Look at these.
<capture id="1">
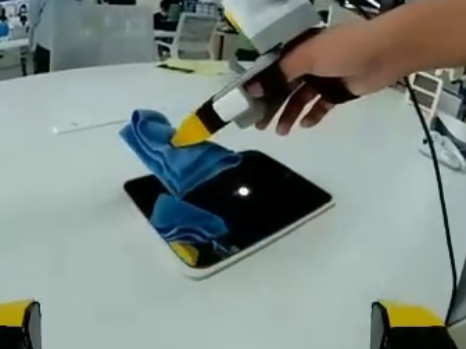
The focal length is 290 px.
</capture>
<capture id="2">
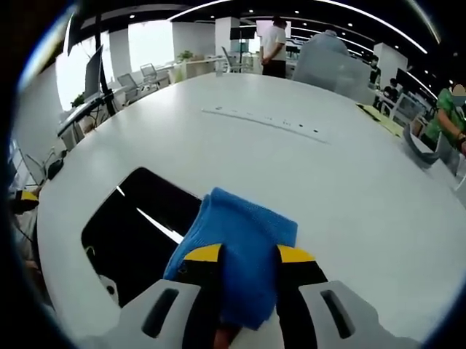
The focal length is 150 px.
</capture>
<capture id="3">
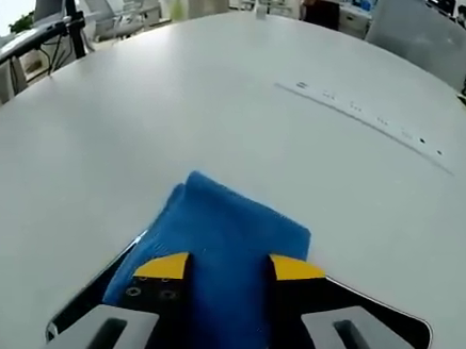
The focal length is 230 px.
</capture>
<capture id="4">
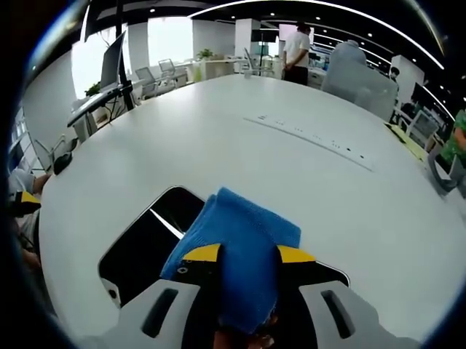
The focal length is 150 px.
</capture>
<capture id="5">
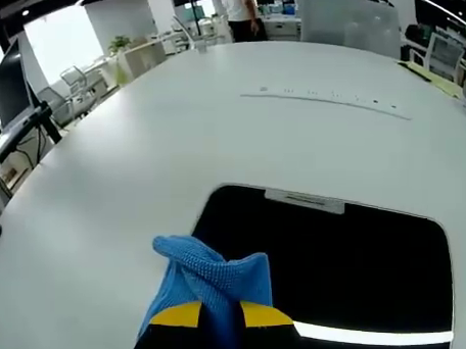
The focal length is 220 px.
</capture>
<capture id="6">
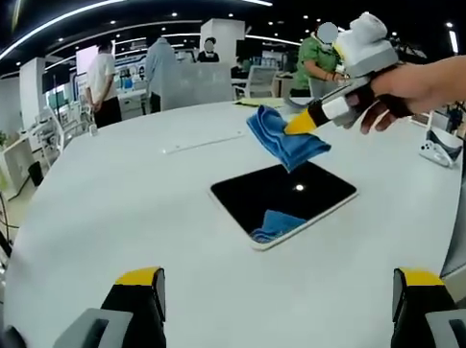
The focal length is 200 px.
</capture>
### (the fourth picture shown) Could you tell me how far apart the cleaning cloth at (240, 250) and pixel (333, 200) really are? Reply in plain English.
The cleaning cloth at (240, 250) and pixel (333, 200) are 13.6 centimetres apart.

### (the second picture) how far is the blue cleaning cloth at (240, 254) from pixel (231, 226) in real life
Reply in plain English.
The real-world distance between pixel (231, 226) and the blue cleaning cloth at (240, 254) is approximately 2.5 centimetres.

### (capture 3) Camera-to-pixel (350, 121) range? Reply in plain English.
From the lens, pixel (350, 121) is about 24.6 centimetres away.

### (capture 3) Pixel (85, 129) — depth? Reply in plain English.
The z-distance from the camera to pixel (85, 129) is 21.9 centimetres.

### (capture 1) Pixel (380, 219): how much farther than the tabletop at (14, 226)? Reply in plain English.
The depth offset of pixel (380, 219) relative to the tabletop at (14, 226) is 12.2 centimetres.

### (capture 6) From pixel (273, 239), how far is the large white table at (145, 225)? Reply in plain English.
The distance separating pixel (273, 239) and the large white table at (145, 225) is roughly 18.9 centimetres.

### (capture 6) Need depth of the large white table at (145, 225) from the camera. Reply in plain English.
The large white table at (145, 225) sits 28.2 centimetres from the camera.

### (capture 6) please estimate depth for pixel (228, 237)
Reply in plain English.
The image puts pixel (228, 237) at a depth of 26.0 centimetres.

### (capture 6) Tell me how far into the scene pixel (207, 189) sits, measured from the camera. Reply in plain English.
Measured from the camera, pixel (207, 189) is 36.0 centimetres away.

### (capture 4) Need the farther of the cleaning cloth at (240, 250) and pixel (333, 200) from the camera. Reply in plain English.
Of the cleaning cloth at (240, 250) and pixel (333, 200), the camera is farther from pixel (333, 200).

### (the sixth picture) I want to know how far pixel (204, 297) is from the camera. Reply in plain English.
Relative to the camera, pixel (204, 297) sits at a depth of 18.4 centimetres.

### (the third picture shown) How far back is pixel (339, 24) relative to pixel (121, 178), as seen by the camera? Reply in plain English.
Taking pixel (121, 178) as the reference, pixel (339, 24) is farther away by 154.6 centimetres.

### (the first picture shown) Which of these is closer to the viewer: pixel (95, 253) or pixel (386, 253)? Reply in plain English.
Of pixel (95, 253) and pixel (386, 253), nearest the camera position is pixel (95, 253).

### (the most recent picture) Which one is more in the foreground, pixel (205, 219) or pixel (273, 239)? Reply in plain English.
From the camera's viewpoint, the closer of pixel (205, 219) and pixel (273, 239) is pixel (273, 239).

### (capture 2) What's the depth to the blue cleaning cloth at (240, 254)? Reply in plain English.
The estimated depth of the blue cleaning cloth at (240, 254) from the camera is 10.6 centimetres.

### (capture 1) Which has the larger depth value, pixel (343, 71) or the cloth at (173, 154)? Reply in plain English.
From the camera's viewpoint, the farther of pixel (343, 71) and the cloth at (173, 154) is the cloth at (173, 154).

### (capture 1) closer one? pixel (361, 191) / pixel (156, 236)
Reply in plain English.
Pixel (361, 191) and pixel (156, 236) differ in depth, and the closer of them is pixel (156, 236).

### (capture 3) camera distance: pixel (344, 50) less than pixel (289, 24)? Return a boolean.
True

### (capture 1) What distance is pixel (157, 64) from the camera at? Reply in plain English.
Pixel (157, 64) is at a depth of 107.1 centimetres.

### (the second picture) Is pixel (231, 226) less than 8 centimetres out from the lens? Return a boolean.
False

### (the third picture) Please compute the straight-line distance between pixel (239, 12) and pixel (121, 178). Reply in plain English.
Measured in 3D, the distance from pixel (239, 12) to pixel (121, 178) is 88.2 centimetres.

